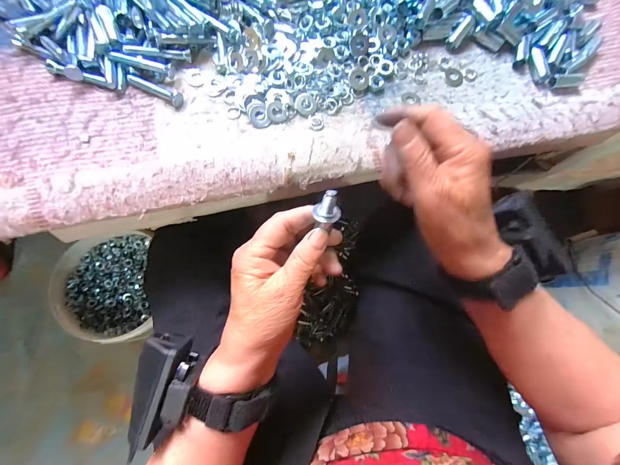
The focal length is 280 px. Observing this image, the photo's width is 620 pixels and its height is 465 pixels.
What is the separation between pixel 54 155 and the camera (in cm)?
24.5

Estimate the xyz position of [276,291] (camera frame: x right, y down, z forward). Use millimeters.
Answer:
(-23, 41, 196)

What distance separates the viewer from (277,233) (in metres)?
0.212

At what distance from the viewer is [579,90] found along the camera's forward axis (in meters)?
0.319

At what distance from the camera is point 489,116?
0.301m

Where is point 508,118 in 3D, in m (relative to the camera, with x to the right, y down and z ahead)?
(0.213, -0.122, 0.302)

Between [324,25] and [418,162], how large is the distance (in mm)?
216

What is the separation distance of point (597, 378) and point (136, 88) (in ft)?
1.504

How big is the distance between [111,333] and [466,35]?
2.331ft

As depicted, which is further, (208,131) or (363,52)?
(363,52)

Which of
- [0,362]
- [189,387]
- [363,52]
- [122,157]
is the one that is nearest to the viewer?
[189,387]

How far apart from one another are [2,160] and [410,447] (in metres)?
0.446

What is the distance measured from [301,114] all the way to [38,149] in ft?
0.779

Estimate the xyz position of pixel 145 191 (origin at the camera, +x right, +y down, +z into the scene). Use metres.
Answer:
(-0.146, -0.037, 0.250)

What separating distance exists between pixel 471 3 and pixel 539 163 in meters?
0.313

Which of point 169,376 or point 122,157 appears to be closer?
point 169,376

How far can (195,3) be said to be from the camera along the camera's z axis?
0.277 metres

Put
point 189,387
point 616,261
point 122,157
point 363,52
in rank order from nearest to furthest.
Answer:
point 189,387 < point 122,157 < point 363,52 < point 616,261

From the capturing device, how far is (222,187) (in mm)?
259

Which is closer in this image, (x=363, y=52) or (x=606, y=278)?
(x=363, y=52)

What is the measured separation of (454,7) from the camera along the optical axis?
12.31 inches

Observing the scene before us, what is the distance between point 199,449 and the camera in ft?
0.645

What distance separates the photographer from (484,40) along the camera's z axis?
0.317 meters
